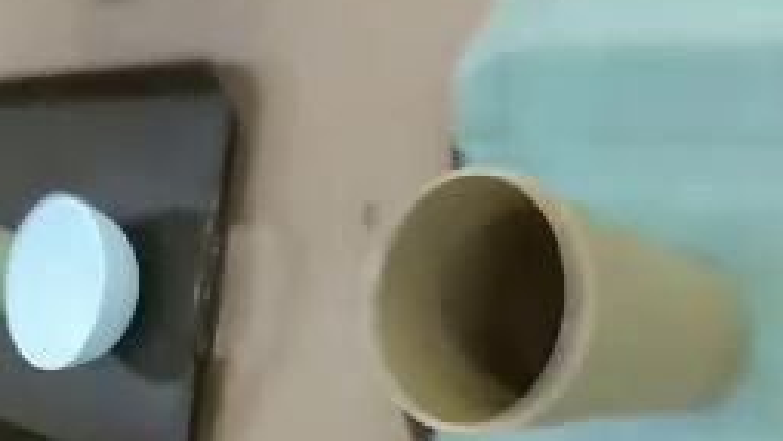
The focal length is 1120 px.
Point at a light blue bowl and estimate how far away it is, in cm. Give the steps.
Location: (72, 263)
Opposite edges: (70, 195), (70, 365)
Size in the image = 365 − 195 = 170 px
True size ≈ 10.9 cm
Depth = focal length × true size ÷ size in the image = 1120 × 10.9 ÷ 170 = 71.8 cm
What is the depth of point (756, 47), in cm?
44.0
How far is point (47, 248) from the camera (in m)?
0.72
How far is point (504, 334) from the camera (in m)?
0.43
